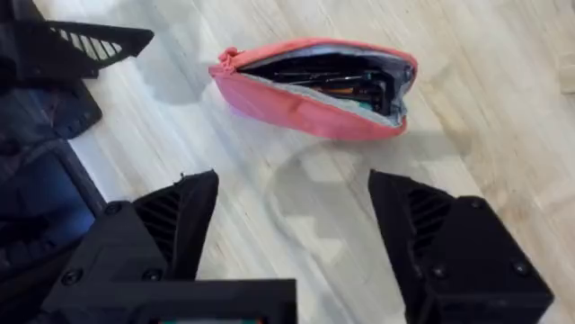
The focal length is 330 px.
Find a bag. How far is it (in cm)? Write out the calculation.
Location: (350, 104)
Endpoints: (210, 66), (402, 100)
Apparent size = √((402 − 210)² + (100 − 66)²) = 195 px
Actual size ≈ 21.4 cm
Depth = focal length × actual size ÷ apparent size = 330 × 21.4 ÷ 195 = 36.2 cm
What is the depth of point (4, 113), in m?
1.552
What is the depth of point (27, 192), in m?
1.568
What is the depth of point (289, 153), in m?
0.431
